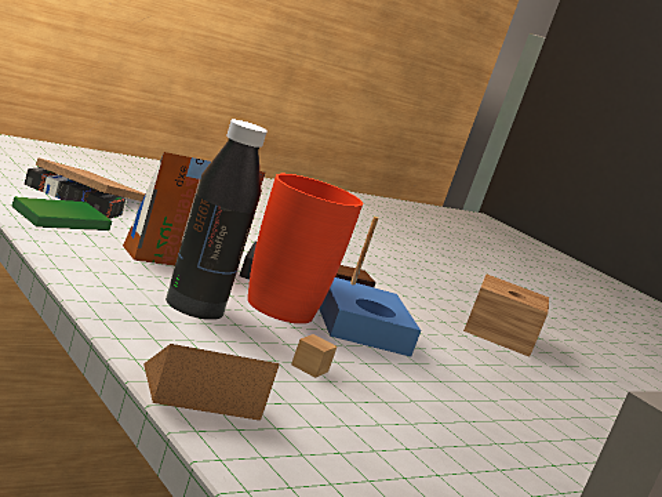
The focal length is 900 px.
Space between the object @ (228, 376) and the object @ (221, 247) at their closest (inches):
4.1 in
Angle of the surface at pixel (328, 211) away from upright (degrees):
0°
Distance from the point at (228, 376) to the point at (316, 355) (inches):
5.0 in
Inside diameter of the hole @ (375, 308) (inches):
1.5 in
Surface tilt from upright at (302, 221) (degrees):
1°
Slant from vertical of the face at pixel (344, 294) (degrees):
90°
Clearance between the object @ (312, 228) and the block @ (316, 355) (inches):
2.8 in
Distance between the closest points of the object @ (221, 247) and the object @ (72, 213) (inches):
5.7 in
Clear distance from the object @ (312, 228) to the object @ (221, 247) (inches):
1.2 in
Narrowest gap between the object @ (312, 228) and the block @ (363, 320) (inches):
0.2 in
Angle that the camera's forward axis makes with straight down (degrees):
76°
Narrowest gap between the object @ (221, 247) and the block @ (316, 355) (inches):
3.2 in
